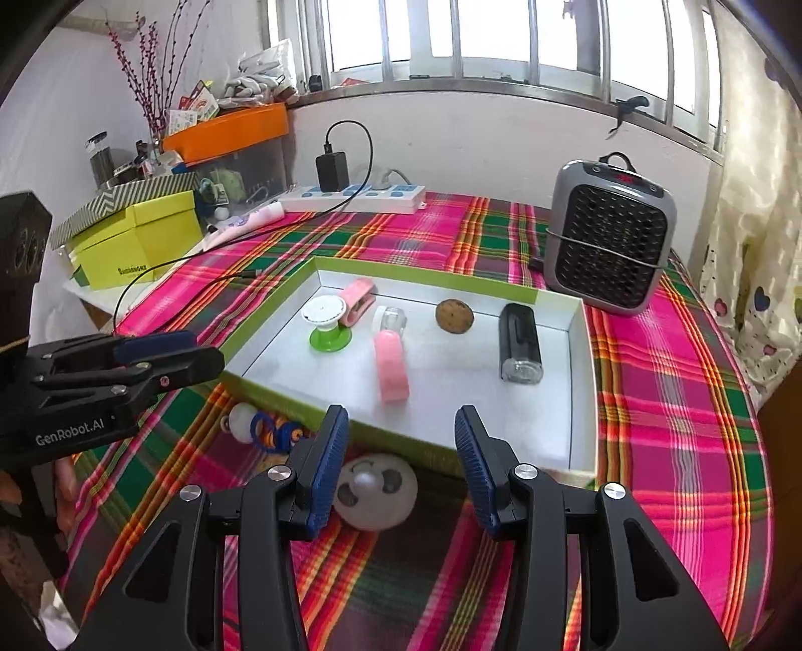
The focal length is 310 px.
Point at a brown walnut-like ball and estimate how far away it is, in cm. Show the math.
Location: (455, 316)
Opposite edges: (436, 307), (472, 325)
Size in the image = sqrt((472 - 436)^2 + (325 - 307)^2) = 40 px
Physical size: about 3.1 cm
Depth = focal length * physical size / size in the image = 310 * 3.1 / 40 = 24.0 cm
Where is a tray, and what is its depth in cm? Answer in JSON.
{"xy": [582, 381], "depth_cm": 17.3}
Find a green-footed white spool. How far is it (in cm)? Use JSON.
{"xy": [326, 326], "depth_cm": 22.1}
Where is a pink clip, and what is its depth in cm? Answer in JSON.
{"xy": [359, 298], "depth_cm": 24.4}
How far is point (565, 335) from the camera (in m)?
0.228
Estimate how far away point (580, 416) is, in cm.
16.0
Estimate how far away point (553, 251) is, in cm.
24.5
